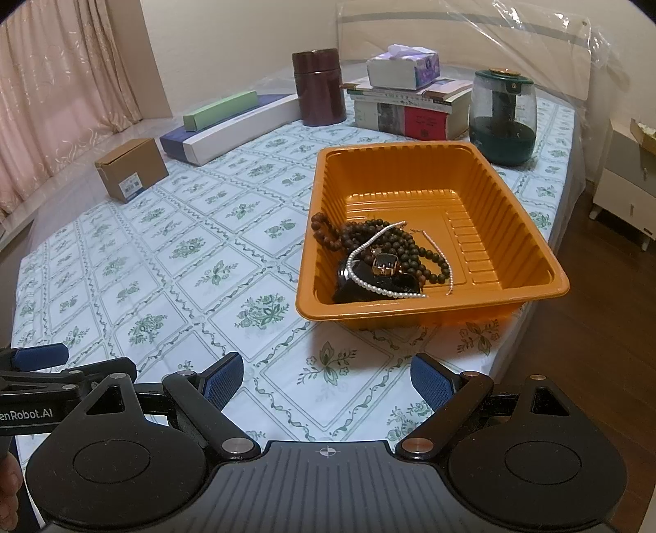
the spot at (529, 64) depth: 94.7 centimeters.
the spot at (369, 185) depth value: 39.4 centimeters.
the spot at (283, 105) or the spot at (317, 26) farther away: The spot at (317, 26).
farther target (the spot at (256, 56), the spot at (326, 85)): The spot at (256, 56).
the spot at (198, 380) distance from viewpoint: 9.1 centimeters.
